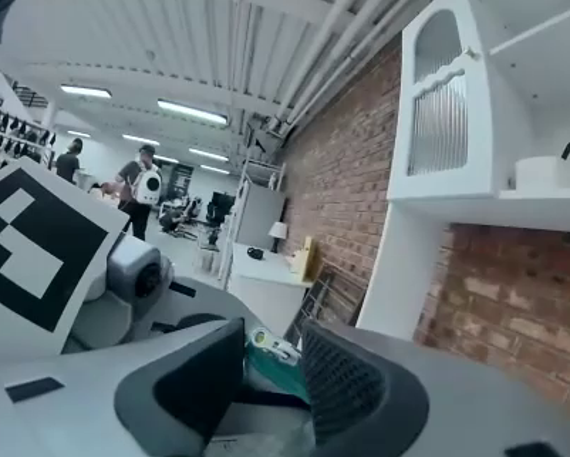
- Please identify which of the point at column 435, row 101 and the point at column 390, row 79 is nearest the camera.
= point at column 435, row 101
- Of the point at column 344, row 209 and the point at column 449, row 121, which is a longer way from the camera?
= point at column 344, row 209
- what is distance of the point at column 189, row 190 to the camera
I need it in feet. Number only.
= 15.6
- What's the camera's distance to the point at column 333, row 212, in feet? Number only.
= 5.1
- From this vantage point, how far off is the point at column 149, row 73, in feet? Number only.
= 8.4
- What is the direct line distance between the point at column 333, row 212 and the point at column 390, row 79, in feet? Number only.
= 3.2
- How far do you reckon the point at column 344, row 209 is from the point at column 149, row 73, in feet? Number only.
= 11.9
